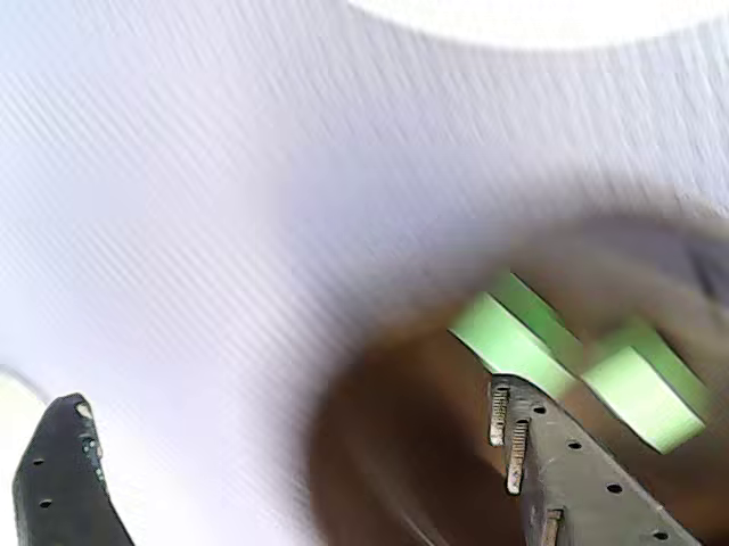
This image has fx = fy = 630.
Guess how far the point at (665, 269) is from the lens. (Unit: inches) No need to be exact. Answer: 9 in
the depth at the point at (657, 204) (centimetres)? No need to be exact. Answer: 21 cm
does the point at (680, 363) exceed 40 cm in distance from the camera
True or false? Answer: false
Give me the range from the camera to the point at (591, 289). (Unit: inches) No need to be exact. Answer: 10 in
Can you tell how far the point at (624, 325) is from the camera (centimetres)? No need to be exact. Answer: 24 cm
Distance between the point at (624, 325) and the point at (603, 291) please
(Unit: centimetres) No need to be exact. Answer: 2 cm
